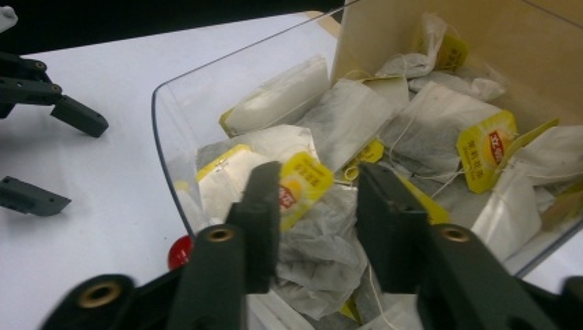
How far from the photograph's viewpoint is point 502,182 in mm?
99

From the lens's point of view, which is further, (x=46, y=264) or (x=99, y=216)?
(x=99, y=216)

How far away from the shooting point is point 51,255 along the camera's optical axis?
205mm

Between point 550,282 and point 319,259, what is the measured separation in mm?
257

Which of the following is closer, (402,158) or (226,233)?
(226,233)

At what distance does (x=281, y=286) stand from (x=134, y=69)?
0.339 metres

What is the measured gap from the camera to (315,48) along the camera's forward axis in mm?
431

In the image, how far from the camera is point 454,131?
0.407 ft

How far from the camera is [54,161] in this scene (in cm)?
25.4

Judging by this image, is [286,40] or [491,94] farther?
[286,40]

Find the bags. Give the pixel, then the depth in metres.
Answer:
(413, 131), 0.132 metres

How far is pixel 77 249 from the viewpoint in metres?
0.210

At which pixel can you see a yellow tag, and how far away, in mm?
[303, 184], 120 mm

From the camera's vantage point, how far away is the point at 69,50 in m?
0.353

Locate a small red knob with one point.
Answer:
(180, 252)

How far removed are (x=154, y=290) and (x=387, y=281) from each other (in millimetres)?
52

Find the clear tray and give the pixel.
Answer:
[161,131]

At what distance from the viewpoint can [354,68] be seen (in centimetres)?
16.1

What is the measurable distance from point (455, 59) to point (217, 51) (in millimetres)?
311

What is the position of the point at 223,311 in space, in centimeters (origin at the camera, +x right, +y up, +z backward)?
(-1.1, -2.3, -4.7)

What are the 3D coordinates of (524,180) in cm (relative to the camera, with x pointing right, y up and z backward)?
(8.0, -0.5, -10.1)
